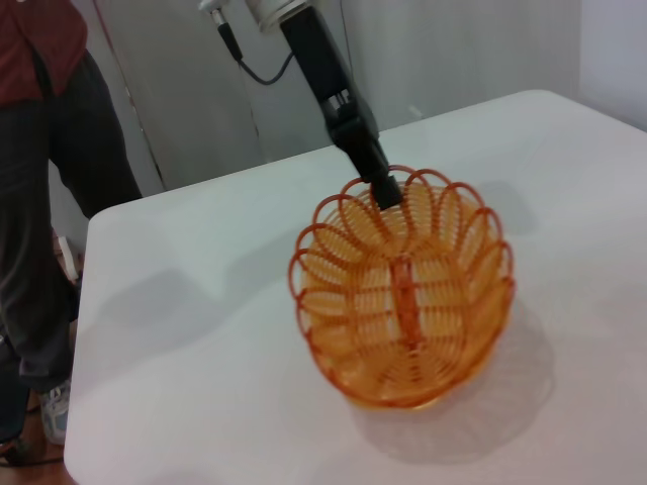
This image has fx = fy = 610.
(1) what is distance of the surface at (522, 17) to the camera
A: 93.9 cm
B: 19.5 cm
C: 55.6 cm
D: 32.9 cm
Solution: A: 93.9 cm
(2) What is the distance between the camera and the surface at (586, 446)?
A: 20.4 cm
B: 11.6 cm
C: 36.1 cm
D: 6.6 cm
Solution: C: 36.1 cm
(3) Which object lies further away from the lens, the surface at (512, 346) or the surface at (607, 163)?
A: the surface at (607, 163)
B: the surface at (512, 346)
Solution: A: the surface at (607, 163)
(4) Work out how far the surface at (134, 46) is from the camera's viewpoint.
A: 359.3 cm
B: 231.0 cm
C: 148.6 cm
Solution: C: 148.6 cm
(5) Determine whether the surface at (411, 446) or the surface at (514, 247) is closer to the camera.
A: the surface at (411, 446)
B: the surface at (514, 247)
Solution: A: the surface at (411, 446)
